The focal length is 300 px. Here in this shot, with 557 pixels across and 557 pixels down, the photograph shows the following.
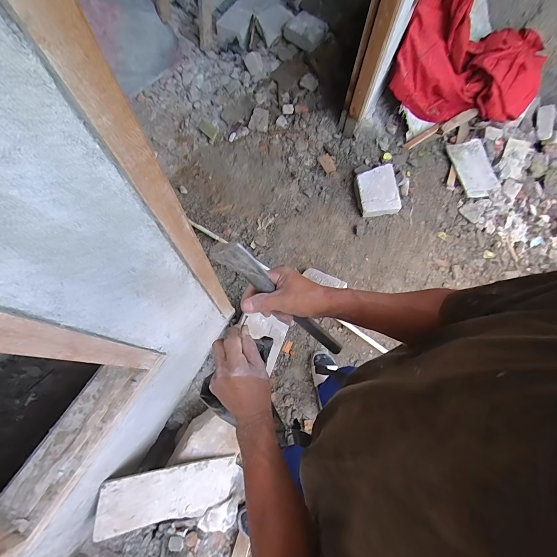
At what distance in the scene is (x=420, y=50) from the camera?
1389 millimetres

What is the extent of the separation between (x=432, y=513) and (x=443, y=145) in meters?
1.869

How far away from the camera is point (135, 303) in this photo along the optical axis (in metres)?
0.520

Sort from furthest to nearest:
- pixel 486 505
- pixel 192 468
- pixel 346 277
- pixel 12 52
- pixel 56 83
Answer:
pixel 346 277 → pixel 192 468 → pixel 56 83 → pixel 12 52 → pixel 486 505

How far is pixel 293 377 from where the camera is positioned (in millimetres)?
1245

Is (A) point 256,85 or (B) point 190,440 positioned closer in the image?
(B) point 190,440

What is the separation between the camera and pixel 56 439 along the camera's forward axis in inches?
26.24

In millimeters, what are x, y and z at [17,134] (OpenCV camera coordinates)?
(-212, -117, 240)

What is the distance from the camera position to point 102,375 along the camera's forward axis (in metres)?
0.712

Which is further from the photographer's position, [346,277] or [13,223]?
[346,277]

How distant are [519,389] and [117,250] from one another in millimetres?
455

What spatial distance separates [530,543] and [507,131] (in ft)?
6.930

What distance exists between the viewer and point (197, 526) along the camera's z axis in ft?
3.417

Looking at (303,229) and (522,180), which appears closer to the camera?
(303,229)

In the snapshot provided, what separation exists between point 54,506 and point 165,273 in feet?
1.898

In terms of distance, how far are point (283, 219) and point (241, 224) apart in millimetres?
201

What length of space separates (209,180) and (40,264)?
4.186 feet

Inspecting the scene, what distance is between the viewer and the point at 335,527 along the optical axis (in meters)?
0.279

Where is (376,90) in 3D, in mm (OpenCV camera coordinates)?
(482, -922, 1447)

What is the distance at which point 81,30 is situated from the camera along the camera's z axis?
0.240 m

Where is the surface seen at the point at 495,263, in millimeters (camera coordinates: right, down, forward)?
(1115, -77, 1519)

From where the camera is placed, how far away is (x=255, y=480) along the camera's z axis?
12.92 inches

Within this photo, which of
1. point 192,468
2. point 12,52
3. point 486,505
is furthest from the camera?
point 192,468
